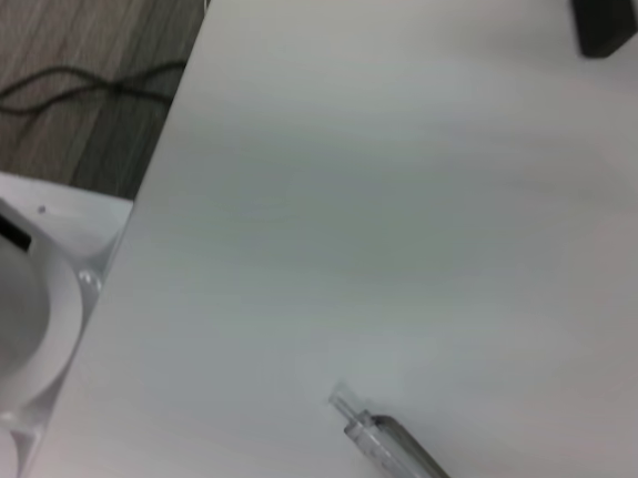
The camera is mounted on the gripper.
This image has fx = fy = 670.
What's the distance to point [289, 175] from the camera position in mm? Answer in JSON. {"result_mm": 276}
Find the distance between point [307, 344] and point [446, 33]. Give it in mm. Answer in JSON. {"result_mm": 149}
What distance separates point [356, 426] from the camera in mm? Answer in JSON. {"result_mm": 235}
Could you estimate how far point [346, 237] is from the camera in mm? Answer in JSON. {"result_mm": 263}
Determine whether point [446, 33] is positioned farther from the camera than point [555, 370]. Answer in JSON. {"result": true}
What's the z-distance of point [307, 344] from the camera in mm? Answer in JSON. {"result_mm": 248}
